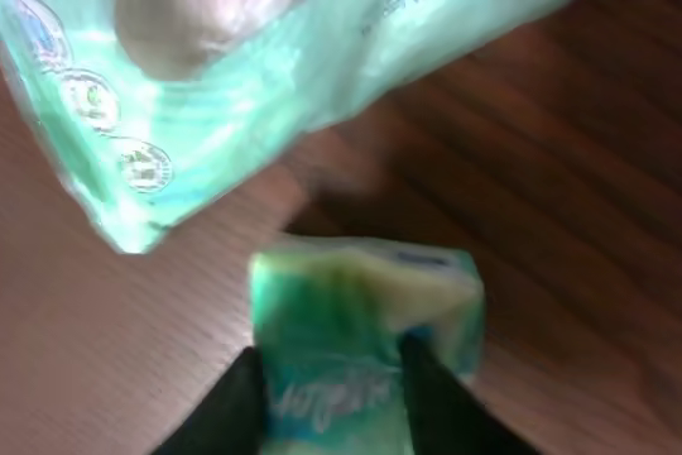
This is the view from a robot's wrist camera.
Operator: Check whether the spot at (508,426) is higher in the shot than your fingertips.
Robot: No.
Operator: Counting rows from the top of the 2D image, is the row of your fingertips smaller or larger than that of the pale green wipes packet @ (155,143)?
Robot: Larger.
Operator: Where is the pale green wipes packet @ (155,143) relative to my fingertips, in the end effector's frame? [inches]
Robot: 1.3 in to the left; 2.0 in up; 0.5 in forward.
